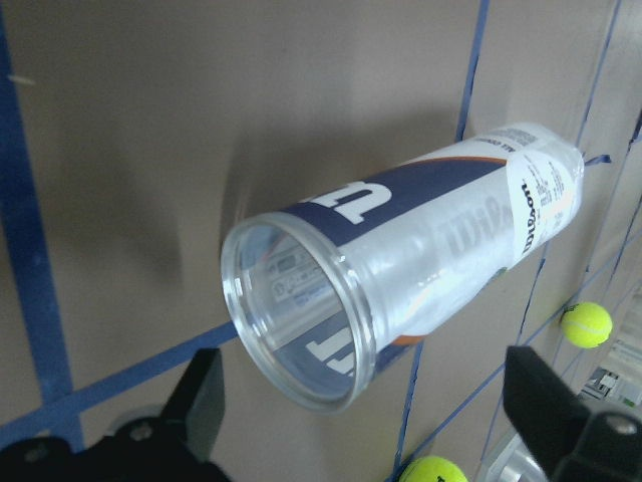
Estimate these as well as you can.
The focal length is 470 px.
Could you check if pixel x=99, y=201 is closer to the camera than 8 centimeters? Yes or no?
No
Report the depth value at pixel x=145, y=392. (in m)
Roughly 0.187 meters.
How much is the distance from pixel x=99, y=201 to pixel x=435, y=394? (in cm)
Roughly 36.4 centimeters.
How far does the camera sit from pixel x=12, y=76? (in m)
Roughly 0.120 meters.
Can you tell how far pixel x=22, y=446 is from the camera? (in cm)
Maybe 9.1 centimeters.
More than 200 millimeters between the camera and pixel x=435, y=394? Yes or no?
Yes
